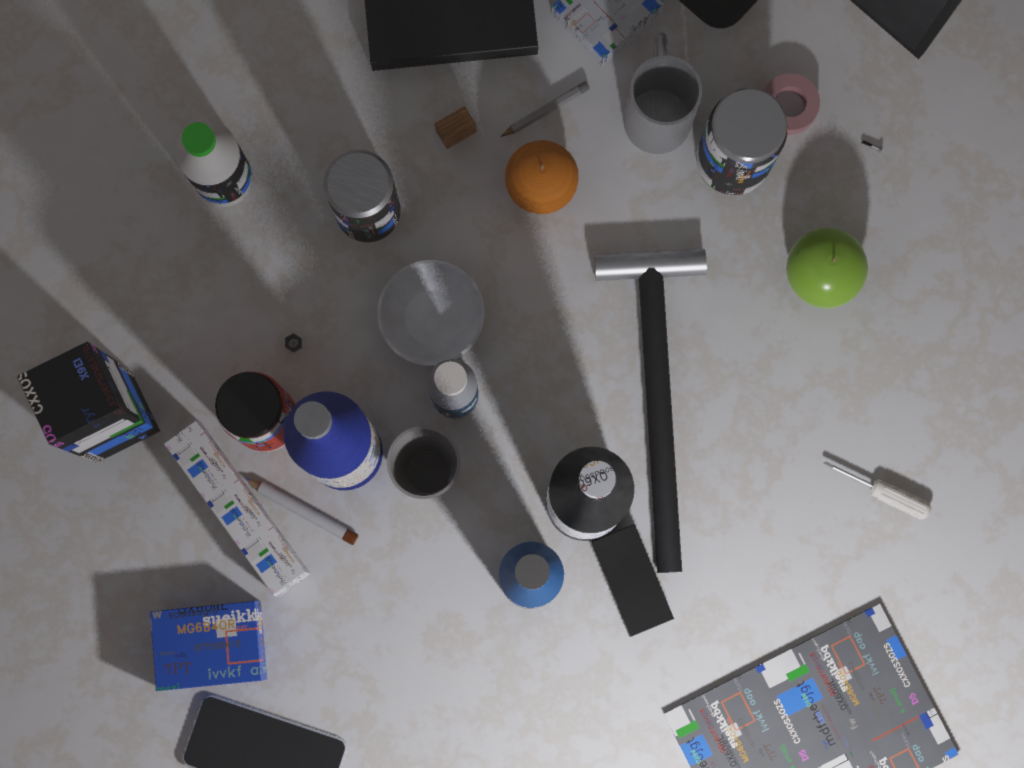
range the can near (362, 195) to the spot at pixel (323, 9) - 0.9 ft
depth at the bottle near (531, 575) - 5.3 ft
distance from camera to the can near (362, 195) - 5.8 ft
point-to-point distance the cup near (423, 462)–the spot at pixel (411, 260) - 0.7 ft
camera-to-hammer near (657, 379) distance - 6.0 ft
